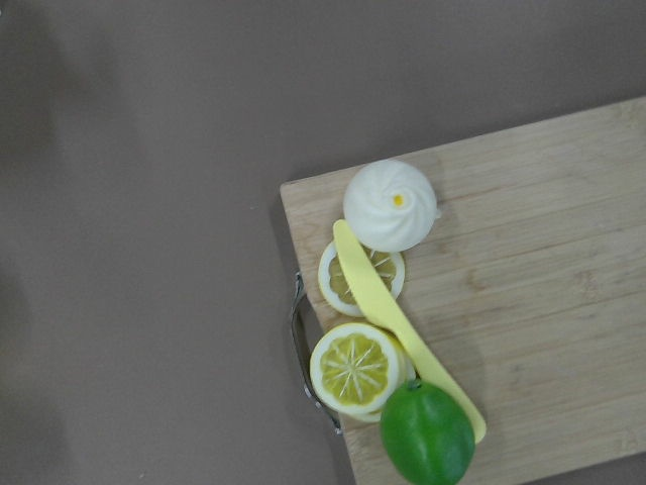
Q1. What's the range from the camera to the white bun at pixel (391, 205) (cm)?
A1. 28.3 cm

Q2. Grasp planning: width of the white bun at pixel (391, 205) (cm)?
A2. 5.6 cm

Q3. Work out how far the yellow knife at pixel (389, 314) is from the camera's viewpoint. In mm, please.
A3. 312 mm

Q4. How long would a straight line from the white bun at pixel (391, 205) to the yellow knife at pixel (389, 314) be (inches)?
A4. 3.0 in

